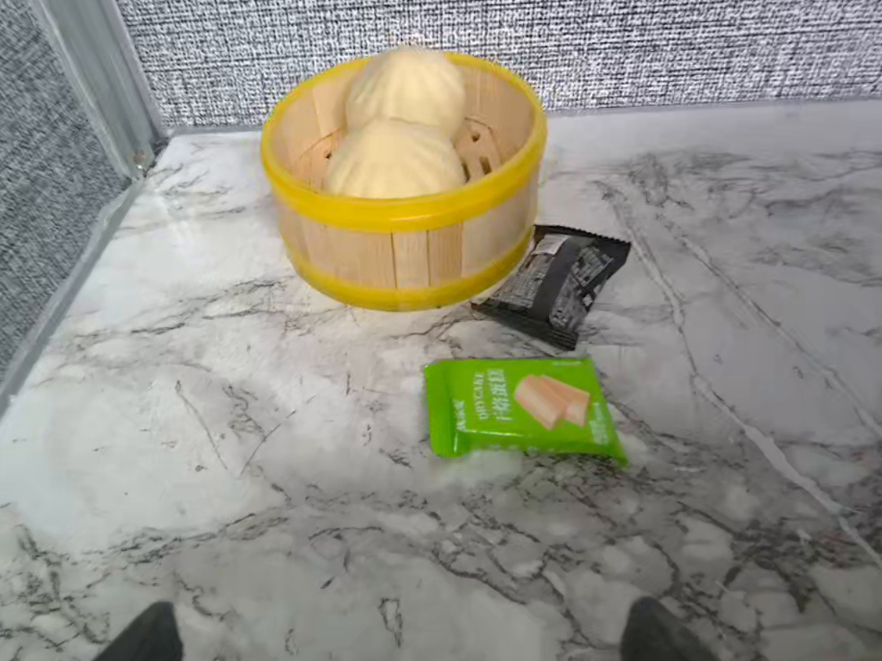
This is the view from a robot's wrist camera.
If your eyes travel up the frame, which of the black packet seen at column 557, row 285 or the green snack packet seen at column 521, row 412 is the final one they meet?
the black packet
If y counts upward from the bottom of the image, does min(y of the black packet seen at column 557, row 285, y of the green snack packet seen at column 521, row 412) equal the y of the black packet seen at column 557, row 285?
no
